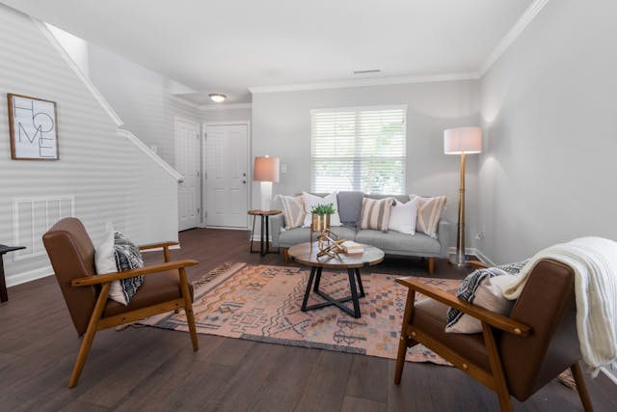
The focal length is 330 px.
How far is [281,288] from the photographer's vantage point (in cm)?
312

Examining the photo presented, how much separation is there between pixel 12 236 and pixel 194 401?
2.81 m

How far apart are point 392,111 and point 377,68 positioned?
0.68 m

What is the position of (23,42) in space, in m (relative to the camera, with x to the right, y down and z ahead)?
(-2.71, -1.55, 3.12)

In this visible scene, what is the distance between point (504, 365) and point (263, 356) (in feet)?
4.24

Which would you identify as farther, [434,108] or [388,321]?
[434,108]

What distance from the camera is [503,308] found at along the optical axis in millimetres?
1257

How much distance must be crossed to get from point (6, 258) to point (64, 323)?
4.43 ft

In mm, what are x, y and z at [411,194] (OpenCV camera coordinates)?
(1446, -163, 4613)

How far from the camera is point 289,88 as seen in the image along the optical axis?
201 inches

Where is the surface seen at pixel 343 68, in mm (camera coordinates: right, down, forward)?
(465, -1823, 4332)

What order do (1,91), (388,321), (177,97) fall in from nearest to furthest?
1. (388,321)
2. (1,91)
3. (177,97)

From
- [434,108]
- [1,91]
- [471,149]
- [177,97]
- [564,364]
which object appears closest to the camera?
[564,364]

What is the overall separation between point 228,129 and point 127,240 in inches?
187

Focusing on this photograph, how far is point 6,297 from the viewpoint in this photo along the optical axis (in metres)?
2.74

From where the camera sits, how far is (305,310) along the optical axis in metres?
2.59

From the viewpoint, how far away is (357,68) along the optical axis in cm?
437

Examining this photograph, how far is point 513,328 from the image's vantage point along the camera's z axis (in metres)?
1.13

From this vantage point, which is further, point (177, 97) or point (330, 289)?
point (177, 97)

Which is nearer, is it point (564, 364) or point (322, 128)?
point (564, 364)

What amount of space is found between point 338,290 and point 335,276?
453 mm

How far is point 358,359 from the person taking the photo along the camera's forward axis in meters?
1.95

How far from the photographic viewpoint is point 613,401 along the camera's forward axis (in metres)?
1.61
